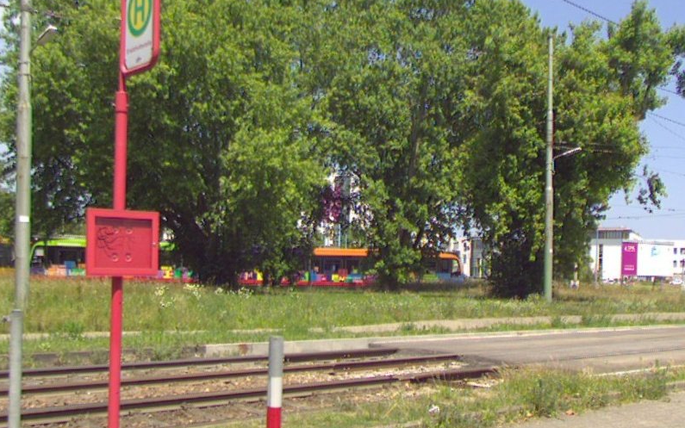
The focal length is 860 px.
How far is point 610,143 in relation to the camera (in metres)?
35.8

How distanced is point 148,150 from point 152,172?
337 centimetres

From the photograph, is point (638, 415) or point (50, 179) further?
point (50, 179)

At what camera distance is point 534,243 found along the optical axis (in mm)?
39500

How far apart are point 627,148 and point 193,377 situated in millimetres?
27613

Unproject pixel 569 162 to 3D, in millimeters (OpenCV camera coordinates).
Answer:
(9909, -2140, 38329)

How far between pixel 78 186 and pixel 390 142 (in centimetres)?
1564

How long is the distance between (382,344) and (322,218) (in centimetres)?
4254

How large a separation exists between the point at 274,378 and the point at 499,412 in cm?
492

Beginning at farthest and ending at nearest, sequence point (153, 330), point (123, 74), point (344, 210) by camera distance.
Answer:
point (344, 210)
point (153, 330)
point (123, 74)

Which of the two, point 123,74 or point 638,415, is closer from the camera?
point 123,74

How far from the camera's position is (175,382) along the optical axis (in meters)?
11.0

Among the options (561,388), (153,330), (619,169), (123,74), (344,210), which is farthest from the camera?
(344,210)

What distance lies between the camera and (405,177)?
144 feet

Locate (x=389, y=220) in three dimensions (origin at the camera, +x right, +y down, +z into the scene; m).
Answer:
(2.33, 0.36, 43.07)

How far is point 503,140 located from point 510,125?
97 centimetres

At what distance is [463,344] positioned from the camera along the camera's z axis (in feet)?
56.4

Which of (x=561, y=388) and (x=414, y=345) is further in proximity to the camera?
(x=414, y=345)

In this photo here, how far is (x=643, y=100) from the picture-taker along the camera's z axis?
4262cm

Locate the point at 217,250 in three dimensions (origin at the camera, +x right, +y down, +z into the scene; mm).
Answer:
(-6258, 1775, 42643)

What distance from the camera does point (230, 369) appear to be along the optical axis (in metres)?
13.0

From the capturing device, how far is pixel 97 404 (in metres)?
8.55

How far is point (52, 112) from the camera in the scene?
131 feet
